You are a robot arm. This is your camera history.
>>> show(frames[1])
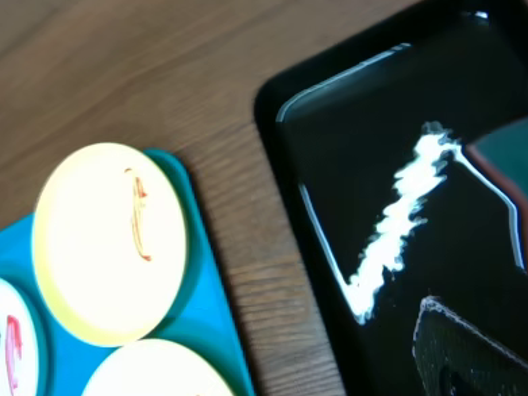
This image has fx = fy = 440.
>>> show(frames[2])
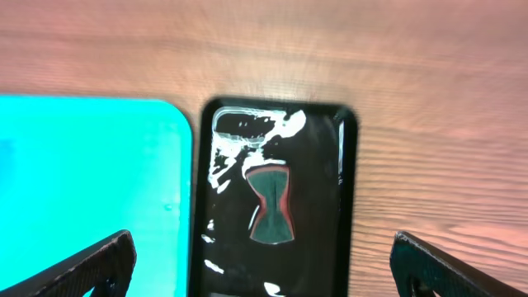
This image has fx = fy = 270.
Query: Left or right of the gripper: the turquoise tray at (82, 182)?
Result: left
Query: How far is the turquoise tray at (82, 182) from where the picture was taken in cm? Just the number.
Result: 35.0
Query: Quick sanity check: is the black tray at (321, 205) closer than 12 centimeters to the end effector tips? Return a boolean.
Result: false
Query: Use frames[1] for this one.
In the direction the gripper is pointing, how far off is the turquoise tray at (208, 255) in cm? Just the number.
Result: 22.9
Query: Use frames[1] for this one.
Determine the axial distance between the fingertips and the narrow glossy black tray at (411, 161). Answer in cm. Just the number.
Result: 21.1
